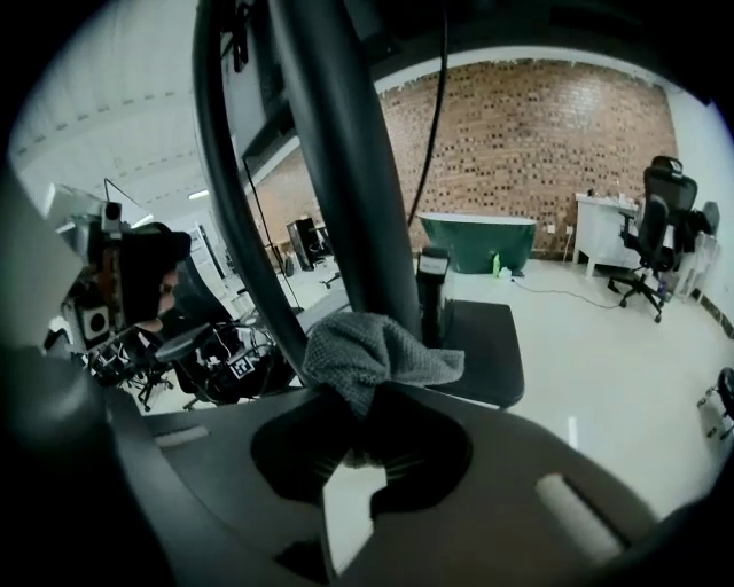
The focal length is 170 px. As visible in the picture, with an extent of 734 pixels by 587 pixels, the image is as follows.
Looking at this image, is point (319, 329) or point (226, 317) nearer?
point (319, 329)

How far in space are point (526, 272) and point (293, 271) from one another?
402.9cm

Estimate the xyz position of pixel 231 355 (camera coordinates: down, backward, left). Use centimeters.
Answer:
(21.5, -48.8, 46.7)

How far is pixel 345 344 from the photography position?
9.1 cm

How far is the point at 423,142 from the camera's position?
1743 mm

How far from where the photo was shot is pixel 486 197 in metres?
1.722

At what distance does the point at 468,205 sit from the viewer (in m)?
1.901

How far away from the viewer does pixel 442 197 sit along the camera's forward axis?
2.031 m

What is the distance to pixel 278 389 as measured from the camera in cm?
46.8

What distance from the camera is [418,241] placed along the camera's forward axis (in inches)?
99.52

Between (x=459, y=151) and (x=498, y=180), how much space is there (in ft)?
1.897

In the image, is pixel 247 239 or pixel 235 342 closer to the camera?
pixel 247 239

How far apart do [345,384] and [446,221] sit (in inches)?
73.97

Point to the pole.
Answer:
(344, 173)

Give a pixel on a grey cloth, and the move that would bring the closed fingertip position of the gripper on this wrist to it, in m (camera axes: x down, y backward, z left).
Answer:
(374, 355), offset (-0.018, 0.013, -0.011)

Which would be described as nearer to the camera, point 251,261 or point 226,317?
point 251,261

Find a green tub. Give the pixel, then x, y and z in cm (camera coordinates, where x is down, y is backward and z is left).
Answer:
[476, 241], at (-52.6, -153.3, -109.9)

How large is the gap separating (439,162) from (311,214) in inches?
100.42

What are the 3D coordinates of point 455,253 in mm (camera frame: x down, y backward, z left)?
(-433, -1741, -968)

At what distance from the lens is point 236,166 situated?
0.565 feet
